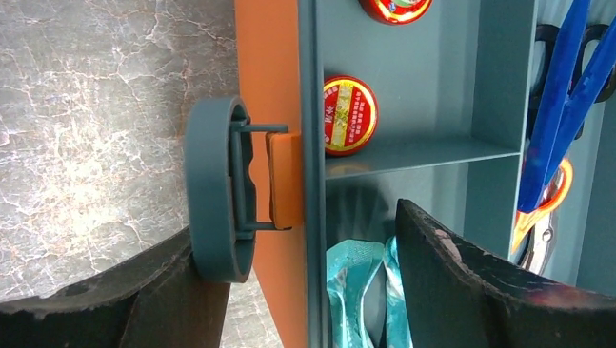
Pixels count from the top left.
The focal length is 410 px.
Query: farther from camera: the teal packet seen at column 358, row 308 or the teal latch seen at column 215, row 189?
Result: The teal packet is the farther one.
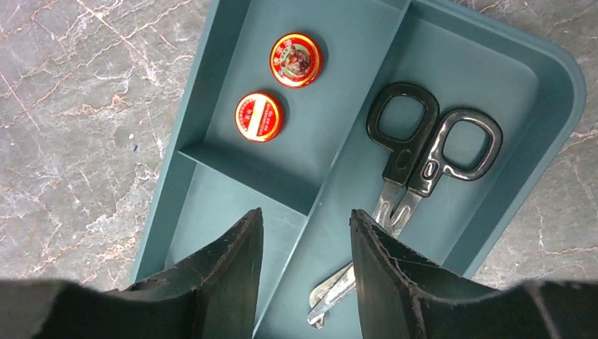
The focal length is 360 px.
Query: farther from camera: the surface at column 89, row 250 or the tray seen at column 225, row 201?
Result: The surface at column 89, row 250 is the farther one.
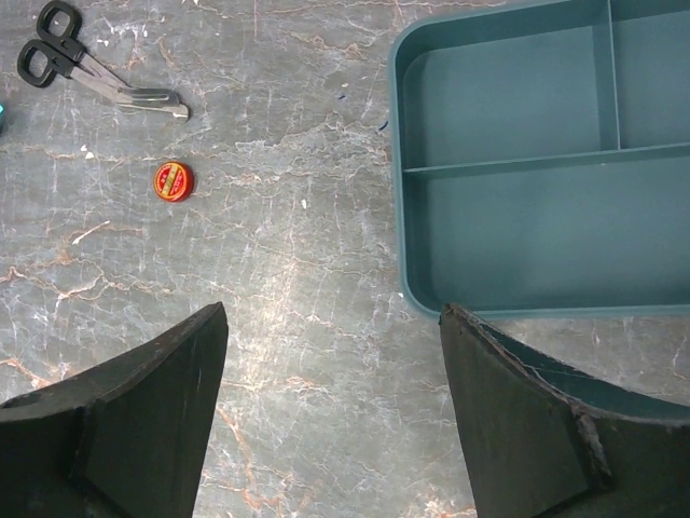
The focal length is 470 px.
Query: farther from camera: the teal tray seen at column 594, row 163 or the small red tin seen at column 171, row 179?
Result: The small red tin is the farther one.
